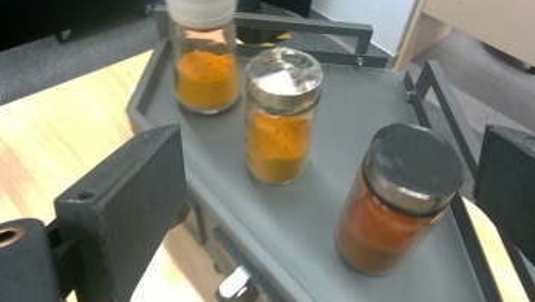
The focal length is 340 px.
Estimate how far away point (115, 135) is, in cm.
47.0
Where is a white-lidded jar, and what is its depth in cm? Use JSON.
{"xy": [200, 36], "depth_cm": 28.8}
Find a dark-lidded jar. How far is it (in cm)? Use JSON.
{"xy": [398, 199], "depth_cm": 19.4}
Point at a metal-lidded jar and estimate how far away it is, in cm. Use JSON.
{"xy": [282, 116], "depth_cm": 25.0}
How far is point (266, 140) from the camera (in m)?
0.265
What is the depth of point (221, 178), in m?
0.300
